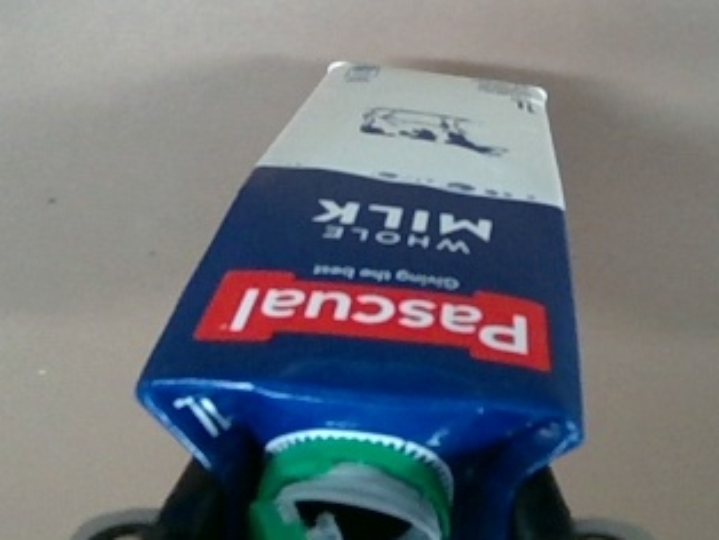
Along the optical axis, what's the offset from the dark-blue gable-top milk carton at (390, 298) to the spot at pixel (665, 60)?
About 7.9in.
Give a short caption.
Pascual whole milk carton seen upside down
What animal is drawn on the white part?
a cow
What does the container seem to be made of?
coated cardboard
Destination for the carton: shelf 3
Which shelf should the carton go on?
shelf 3
